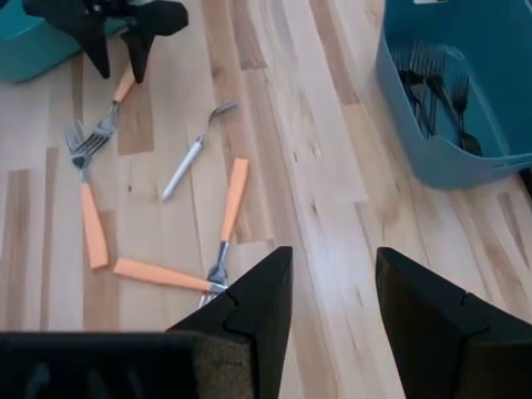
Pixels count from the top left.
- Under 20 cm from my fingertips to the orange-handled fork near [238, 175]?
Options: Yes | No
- No
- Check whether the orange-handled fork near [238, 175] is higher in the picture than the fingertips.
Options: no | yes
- yes
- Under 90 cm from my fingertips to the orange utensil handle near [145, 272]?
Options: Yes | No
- Yes
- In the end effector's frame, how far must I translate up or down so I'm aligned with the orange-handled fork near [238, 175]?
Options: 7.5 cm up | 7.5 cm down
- 7.5 cm down
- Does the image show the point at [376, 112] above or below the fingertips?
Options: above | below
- above
